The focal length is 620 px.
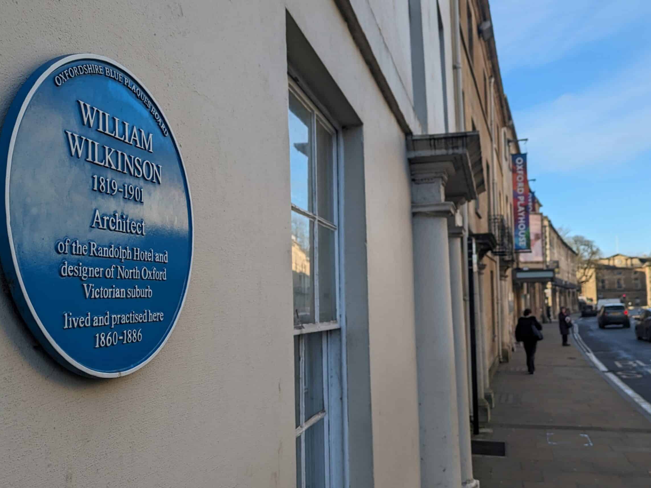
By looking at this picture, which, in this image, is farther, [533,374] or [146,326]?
[533,374]

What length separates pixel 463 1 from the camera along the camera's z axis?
14000mm

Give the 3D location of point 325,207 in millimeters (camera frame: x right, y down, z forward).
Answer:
(3, -227, 3885)

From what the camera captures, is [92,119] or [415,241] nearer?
[92,119]

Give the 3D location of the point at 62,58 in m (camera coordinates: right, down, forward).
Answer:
(-0.52, -0.37, 1.22)

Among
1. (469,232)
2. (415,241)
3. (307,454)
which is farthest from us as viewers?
(469,232)

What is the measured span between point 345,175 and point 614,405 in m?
11.1

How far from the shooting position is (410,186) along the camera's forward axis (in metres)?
6.27

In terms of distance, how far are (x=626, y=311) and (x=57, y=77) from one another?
46.5 metres

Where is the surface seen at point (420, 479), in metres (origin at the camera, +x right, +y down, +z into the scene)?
(0.87, 2.15, 5.70)

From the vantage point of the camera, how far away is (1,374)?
3.59ft

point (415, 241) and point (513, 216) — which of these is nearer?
point (415, 241)

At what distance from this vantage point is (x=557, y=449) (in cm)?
915

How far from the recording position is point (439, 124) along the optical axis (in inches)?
336

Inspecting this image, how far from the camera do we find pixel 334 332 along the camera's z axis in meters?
3.86

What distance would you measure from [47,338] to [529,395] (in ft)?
47.5

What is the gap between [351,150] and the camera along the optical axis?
4.07 m

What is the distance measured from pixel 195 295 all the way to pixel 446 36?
887cm

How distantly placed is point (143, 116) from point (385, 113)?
3674 millimetres

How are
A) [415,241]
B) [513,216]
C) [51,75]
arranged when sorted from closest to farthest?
1. [51,75]
2. [415,241]
3. [513,216]

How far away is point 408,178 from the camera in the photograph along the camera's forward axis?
20.2 feet

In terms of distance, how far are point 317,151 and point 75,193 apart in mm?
2566

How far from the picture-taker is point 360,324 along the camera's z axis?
3.89 m
